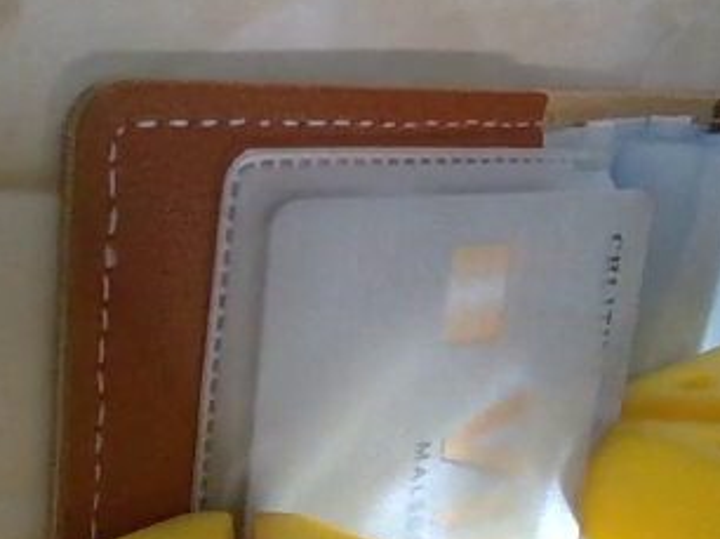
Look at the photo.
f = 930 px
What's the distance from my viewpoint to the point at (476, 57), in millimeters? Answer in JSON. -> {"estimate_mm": 108}
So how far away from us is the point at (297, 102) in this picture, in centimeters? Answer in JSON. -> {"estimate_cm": 8.5}
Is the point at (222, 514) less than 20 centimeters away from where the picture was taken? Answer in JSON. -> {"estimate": true}
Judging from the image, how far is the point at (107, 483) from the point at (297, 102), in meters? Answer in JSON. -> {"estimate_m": 0.039}
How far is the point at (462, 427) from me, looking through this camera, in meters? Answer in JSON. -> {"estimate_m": 0.106}
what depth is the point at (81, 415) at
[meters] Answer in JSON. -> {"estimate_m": 0.080}
